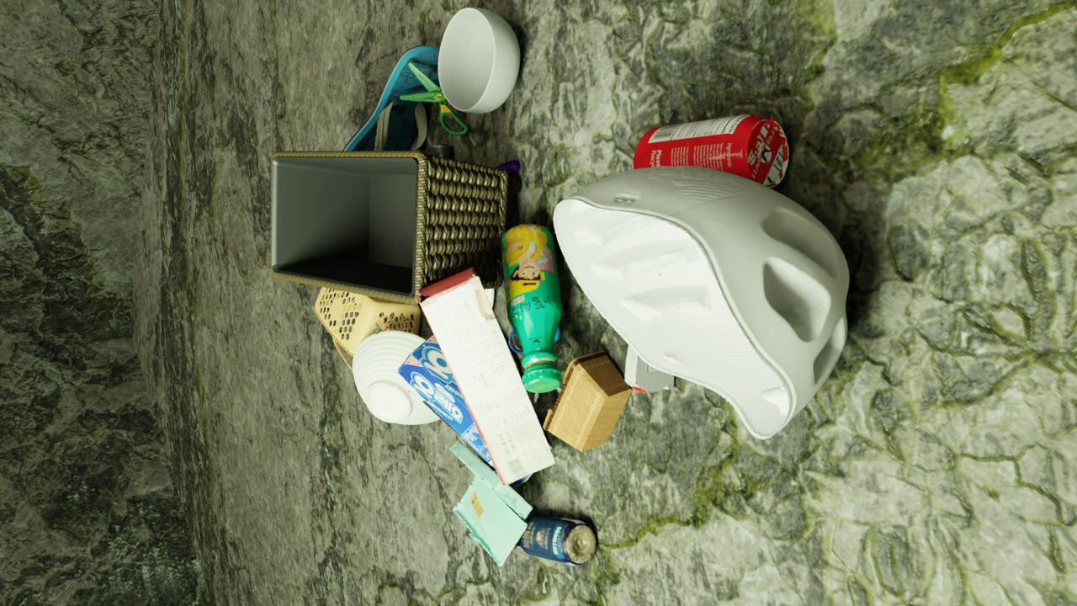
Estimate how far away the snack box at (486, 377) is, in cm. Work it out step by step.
Opposite edges: (443, 279), (532, 474)
True size ≈ 25.6 cm
Size in the image = √((532 − 443)² + (474 − 279)²) = 214 px
Focal length ≈ 770 px
Depth = focal length × true size ÷ size in the image = 770 × 25.6 ÷ 214 = 92.1 cm
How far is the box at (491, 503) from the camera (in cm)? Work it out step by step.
Opposite edges: (450, 448), (527, 525)
True size ≈ 15.1 cm
Size in the image = √((527 − 450)² + (525 − 448)²) = 109 px
Depth = focal length × true size ÷ size in the image = 770 × 15.1 ÷ 109 = 106.7 cm
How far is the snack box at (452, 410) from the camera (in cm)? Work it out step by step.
Opposite edges: (429, 338), (494, 468)
True size ≈ 19.4 cm
Size in the image = √((494 − 429)² + (468 − 338)²) = 145 px
Depth = focal length × true size ÷ size in the image = 770 × 19.4 ÷ 145 = 103.0 cm
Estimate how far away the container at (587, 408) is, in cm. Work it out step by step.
Opposite edges: (607, 353), (563, 441)
True size ≈ 11.8 cm
Size in the image = √((607 − 563)² + (441 − 353)²) = 98 px
Depth = focal length × true size ÷ size in the image = 770 × 11.8 ÷ 98 = 92.7 cm
